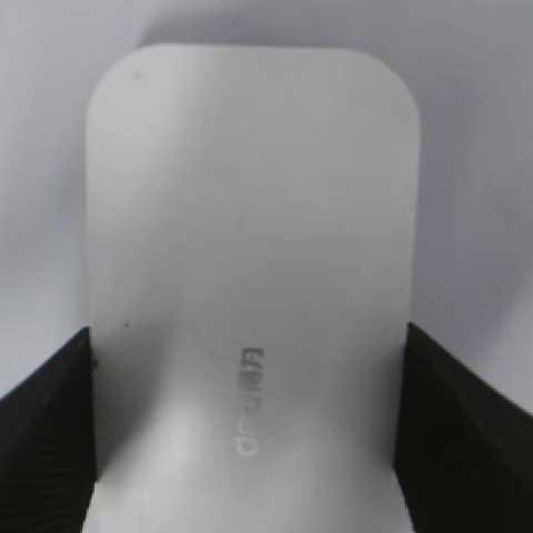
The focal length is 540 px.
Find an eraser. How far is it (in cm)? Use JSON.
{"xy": [251, 289], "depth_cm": 10.2}
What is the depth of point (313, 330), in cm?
10.3
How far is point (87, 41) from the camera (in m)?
0.12
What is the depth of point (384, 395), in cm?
10.6
